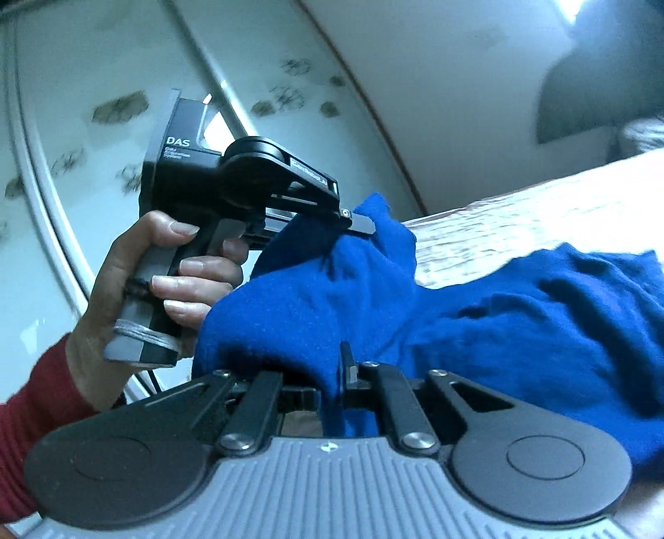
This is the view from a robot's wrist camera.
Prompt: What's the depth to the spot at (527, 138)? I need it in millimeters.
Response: Estimated at 1076 millimeters.

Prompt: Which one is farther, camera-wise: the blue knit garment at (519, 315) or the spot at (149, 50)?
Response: The spot at (149, 50) lies farther out.

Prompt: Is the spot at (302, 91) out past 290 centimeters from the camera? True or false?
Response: false

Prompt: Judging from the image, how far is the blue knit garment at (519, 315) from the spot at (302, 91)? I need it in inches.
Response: 52.9 inches or so.

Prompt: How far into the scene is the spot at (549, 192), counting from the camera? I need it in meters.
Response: Maybe 0.450 meters.

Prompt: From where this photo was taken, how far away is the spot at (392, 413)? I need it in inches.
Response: Around 2.6 inches.

